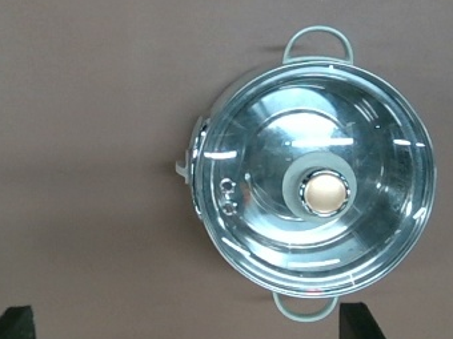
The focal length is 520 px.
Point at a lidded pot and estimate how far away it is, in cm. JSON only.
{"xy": [313, 190], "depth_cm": 46.7}
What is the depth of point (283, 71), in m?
0.512
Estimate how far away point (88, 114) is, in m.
0.641
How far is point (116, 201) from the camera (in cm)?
65.0
